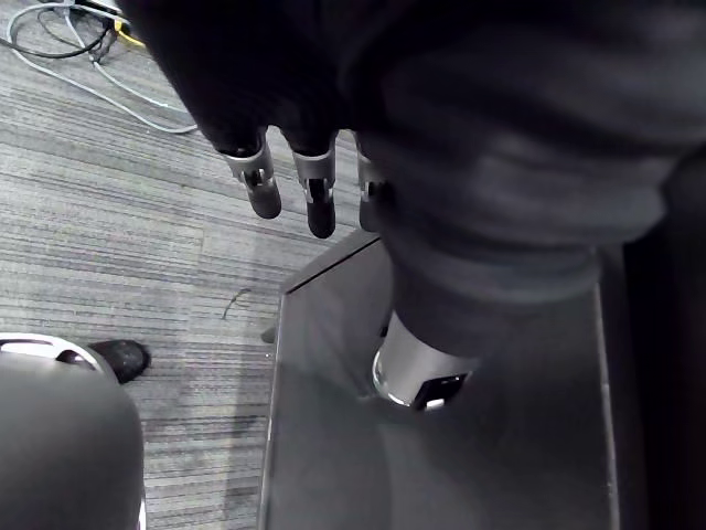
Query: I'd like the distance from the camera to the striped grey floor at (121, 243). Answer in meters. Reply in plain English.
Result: The range from the camera to the striped grey floor at (121, 243) is 0.556 meters.
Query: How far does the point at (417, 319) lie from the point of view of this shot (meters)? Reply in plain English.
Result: The point at (417, 319) sits 0.087 meters from the camera.
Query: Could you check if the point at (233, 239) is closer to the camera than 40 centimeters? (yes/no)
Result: no
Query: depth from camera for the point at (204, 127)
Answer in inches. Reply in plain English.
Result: The point at (204, 127) lies at roughly 4.0 inches from the camera.
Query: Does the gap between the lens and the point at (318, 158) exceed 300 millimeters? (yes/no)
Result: no
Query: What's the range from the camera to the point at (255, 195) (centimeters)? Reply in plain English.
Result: The distance from the camera to the point at (255, 195) is 16.3 centimeters.
